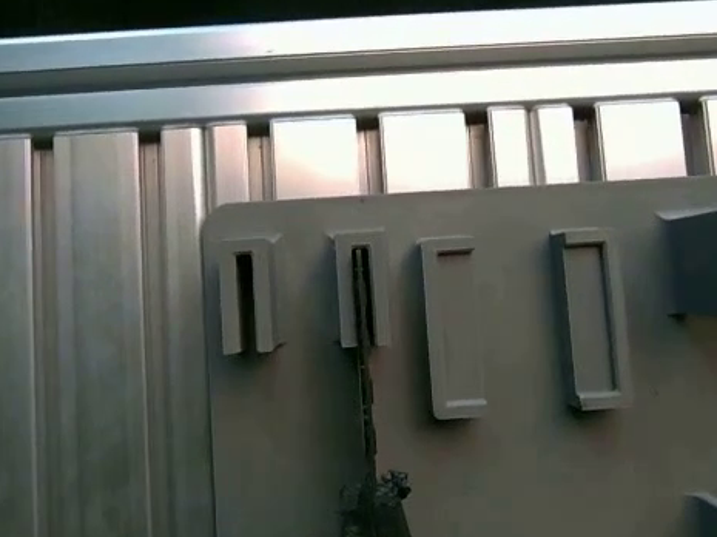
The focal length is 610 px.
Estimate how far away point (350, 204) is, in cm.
21.0
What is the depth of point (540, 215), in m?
0.21
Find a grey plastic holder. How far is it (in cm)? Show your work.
Pixel: (589, 298)
Edge pixels: (584, 229), (600, 409)
Size in pixels = sqrt((600 - 584)**2 + (409 - 229)**2) = 181 px
True size ~ 5.8 cm
Depth = focal length * true size / size in pixels = 610 * 5.8 / 181 = 19.5 cm
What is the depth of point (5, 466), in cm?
20.9
